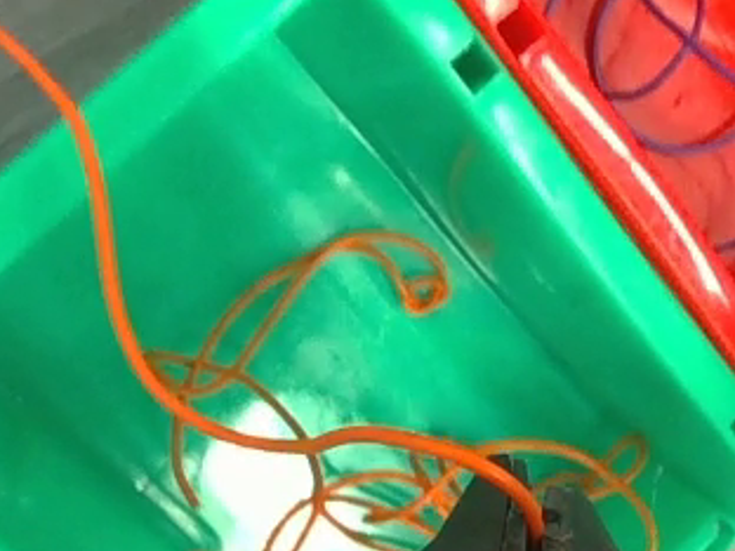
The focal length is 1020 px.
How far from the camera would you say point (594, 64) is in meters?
0.256

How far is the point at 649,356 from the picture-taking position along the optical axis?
0.629ft

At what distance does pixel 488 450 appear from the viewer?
0.262 metres

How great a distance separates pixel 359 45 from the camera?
0.197 meters

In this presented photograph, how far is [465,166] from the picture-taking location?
0.660ft

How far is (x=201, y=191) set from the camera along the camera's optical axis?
0.790 ft

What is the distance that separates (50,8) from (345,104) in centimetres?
6.3

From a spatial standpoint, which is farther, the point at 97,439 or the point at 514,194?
the point at 97,439

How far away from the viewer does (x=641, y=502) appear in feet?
0.810

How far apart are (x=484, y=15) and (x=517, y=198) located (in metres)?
0.033

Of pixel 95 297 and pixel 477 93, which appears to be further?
pixel 95 297

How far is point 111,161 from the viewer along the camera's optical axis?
0.162 meters

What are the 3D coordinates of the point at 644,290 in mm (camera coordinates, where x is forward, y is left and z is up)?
(185, -52, -3)

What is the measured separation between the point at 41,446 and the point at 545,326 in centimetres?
11.4

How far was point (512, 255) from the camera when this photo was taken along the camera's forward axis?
0.724 ft

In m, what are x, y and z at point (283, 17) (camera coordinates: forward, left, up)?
(0.166, 0.012, 0.040)

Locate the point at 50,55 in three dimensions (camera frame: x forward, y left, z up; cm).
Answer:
(23.3, 6.4, 4.5)

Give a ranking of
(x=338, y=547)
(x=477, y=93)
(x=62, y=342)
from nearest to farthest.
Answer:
(x=477, y=93) < (x=62, y=342) < (x=338, y=547)

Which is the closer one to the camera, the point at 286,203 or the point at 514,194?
the point at 514,194

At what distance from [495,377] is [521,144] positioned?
9.8 centimetres

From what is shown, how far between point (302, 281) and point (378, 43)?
7.7 centimetres

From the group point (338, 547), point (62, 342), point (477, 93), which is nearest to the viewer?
point (477, 93)

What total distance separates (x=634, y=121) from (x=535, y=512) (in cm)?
17.1
